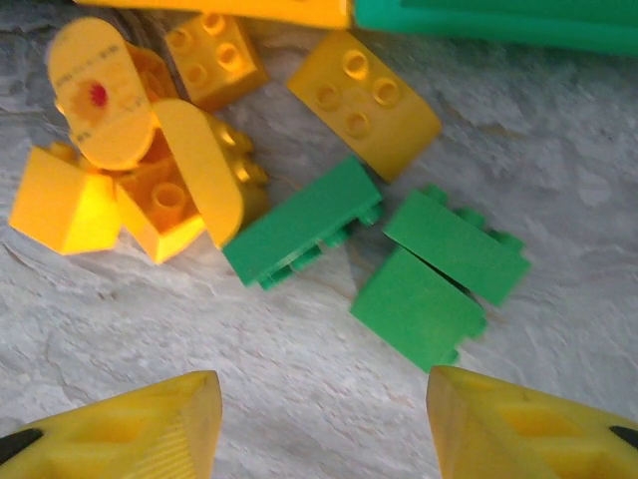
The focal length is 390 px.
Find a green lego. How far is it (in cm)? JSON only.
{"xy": [280, 243], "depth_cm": 14.9}
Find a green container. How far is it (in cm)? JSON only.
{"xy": [594, 25], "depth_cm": 11.9}
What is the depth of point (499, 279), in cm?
13.4
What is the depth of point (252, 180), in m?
0.163
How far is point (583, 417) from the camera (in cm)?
6.5
